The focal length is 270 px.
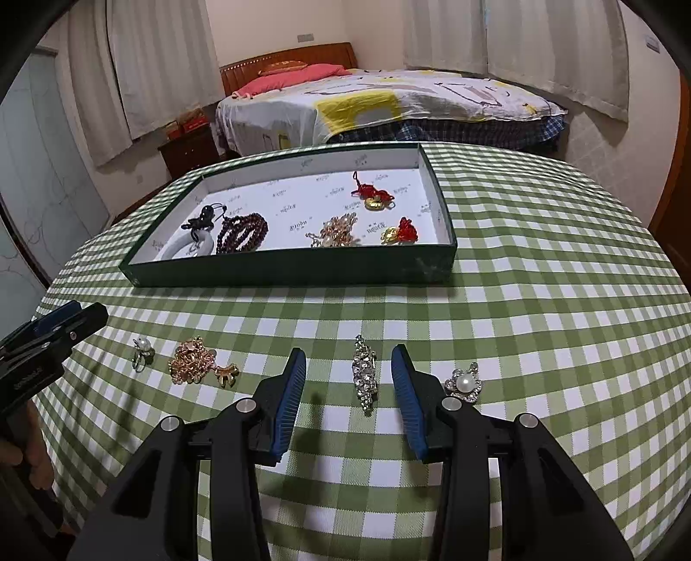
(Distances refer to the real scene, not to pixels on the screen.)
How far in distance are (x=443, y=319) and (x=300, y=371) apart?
0.320 ft

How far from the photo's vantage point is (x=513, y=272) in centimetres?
17.9

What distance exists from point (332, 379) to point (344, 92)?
0.707m

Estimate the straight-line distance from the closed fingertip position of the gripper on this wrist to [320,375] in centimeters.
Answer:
2.9

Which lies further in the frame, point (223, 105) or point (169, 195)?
point (223, 105)

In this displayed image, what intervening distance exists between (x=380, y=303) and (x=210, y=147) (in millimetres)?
2231

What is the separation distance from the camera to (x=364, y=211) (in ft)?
0.834

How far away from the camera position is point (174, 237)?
29.1 cm

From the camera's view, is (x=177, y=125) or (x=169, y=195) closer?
(x=169, y=195)

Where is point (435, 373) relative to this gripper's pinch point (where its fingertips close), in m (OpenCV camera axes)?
(0.048, 0.011, 0.010)

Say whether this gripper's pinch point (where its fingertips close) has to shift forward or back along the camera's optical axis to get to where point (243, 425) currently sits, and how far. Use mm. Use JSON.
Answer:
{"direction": "back", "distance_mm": 61}

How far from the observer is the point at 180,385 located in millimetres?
151

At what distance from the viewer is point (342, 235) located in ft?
0.712

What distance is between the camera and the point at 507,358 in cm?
13.6

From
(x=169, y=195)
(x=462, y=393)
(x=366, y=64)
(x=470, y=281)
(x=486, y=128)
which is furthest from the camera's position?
(x=366, y=64)

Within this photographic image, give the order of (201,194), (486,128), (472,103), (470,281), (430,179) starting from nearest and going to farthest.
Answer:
(470,281) < (430,179) < (201,194) < (472,103) < (486,128)

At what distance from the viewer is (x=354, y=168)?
12.71 inches

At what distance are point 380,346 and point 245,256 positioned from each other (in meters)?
0.110

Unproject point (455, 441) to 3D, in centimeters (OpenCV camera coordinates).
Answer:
(3.0, 4.2, 6.1)

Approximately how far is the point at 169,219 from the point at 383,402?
340mm

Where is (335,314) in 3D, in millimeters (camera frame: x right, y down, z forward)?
(-9, 17, 177)

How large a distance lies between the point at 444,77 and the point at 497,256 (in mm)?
1463

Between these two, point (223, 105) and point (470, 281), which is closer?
point (470, 281)

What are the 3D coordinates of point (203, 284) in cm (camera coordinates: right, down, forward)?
(-13.0, -0.4, 21.3)

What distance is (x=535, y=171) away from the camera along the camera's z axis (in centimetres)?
32.4

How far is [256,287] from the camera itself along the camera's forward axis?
0.205 m

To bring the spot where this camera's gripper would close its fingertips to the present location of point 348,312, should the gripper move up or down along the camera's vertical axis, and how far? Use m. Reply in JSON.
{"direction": "up", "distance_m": 0.021}
